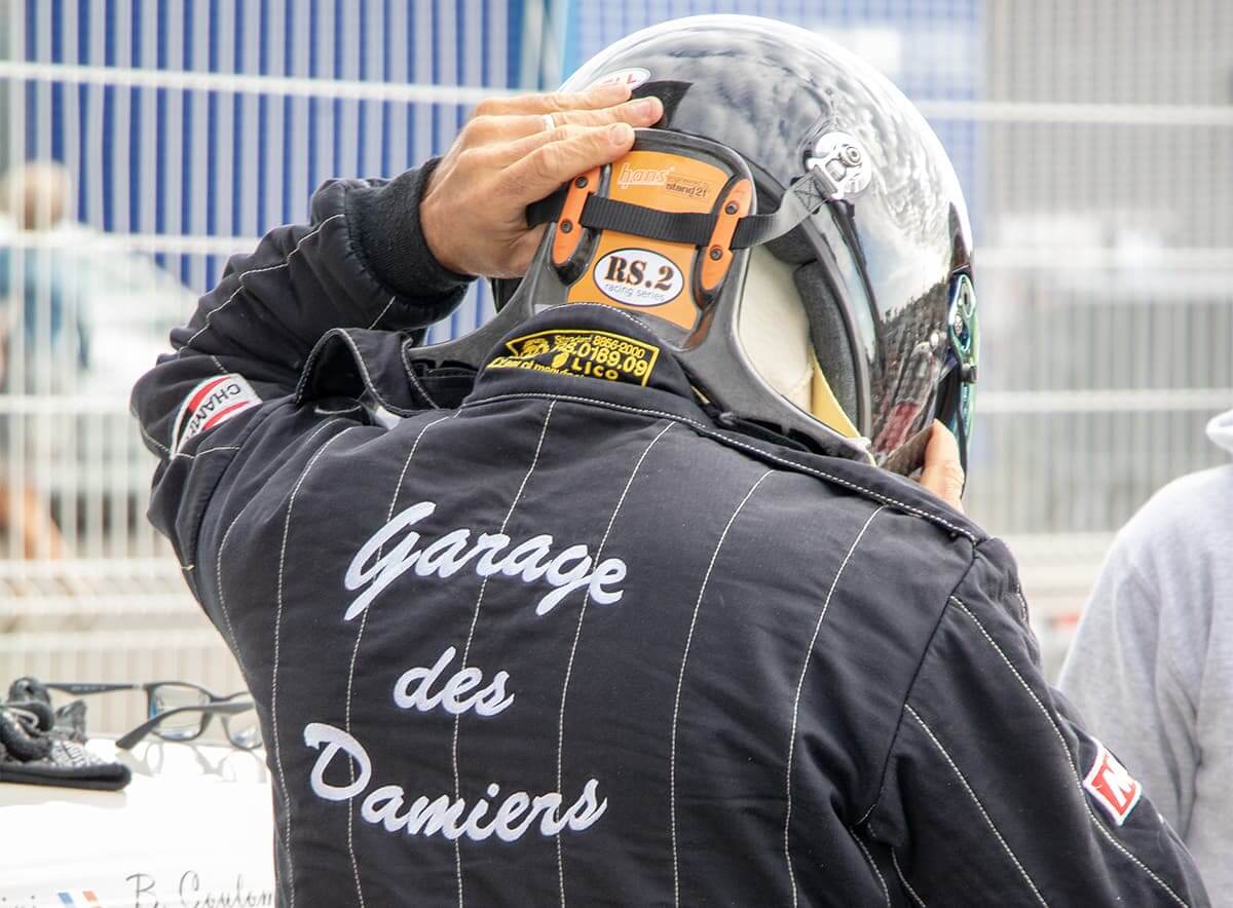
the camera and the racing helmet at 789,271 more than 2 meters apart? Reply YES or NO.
NO.
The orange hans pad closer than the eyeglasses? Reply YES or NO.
YES.
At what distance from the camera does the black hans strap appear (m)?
Maybe 1.38 meters.
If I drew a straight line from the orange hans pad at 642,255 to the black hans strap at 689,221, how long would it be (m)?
It's about 0.03 meters.
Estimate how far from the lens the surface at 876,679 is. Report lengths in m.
The depth is 1.22 meters.
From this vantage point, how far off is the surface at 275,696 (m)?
About 1.32 meters.
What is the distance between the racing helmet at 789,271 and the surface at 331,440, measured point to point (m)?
I get 0.29 meters.
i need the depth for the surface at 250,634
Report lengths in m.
I'd estimate 1.34 meters.
